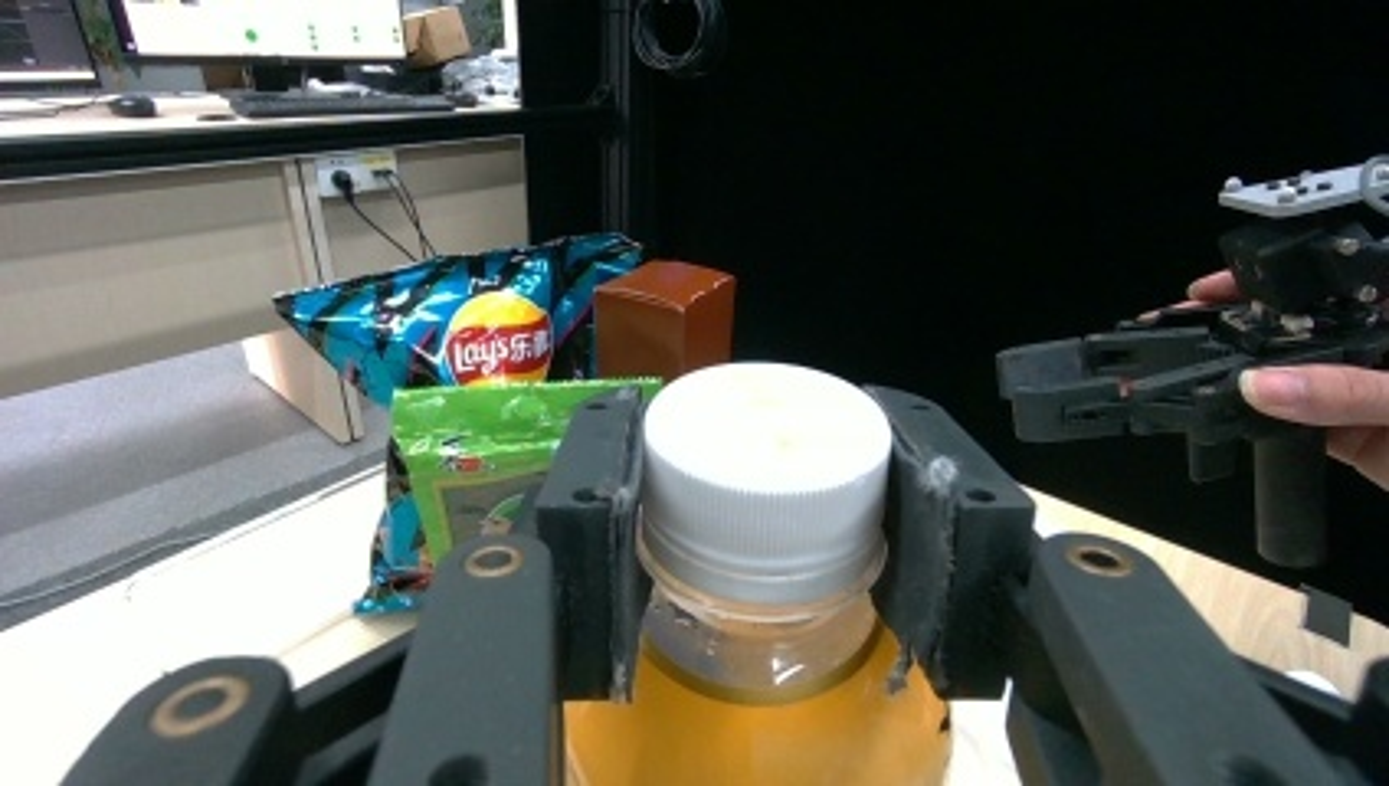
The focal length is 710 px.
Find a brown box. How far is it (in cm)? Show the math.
Pixel: (663, 306)
Edges: (593, 315), (730, 325)
Apparent span = √((730 - 593)² + (325 - 315)²) = 137 px
Actual span ≈ 6.7 cm
Depth = focal length × actual span / apparent span = 710 × 6.7 / 137 = 34.7 cm
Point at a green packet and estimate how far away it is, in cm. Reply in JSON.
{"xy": [479, 433], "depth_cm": 31.1}
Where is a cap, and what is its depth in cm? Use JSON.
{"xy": [768, 437], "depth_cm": 8.9}
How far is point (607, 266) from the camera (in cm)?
36.7
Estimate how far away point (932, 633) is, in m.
0.079
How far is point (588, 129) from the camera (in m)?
1.359
